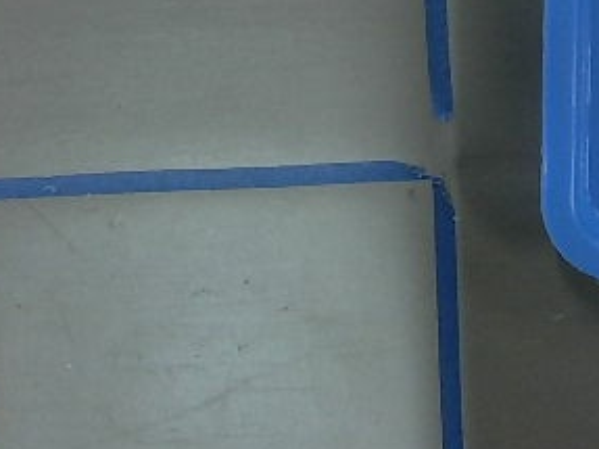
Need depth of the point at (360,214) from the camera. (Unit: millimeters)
463 mm
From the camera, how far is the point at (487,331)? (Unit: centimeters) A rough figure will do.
47 cm
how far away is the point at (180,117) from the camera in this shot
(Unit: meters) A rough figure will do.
0.46 m
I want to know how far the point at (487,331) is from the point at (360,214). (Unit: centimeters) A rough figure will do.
8 cm
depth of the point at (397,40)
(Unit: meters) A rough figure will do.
0.44 m
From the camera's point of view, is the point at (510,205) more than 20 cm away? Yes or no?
yes
